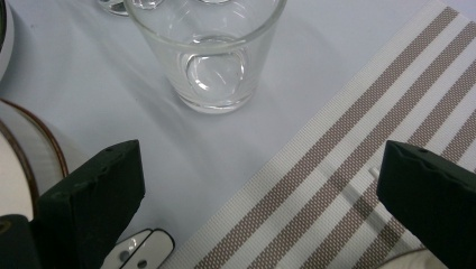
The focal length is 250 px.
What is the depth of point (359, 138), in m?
0.174
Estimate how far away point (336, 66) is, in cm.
19.2
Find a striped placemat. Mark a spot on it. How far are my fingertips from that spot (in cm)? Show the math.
Where the fingertips would meet: pixel (256, 148), depth ≈ 11.2 cm
Striped placemat: pixel (304, 219), depth ≈ 15.7 cm
Ahead = object depth − fingertip depth = 15.7 − 11.2 = 4.5 cm
Right of the fingertips ≈ 3.5 cm
Down from the fingertips ≈ 4.8 cm
Distance = √(ahead² + right² + down²) = √(4.5² + 3.5² + 4.8²) = 7.5 cm
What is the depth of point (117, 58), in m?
0.191
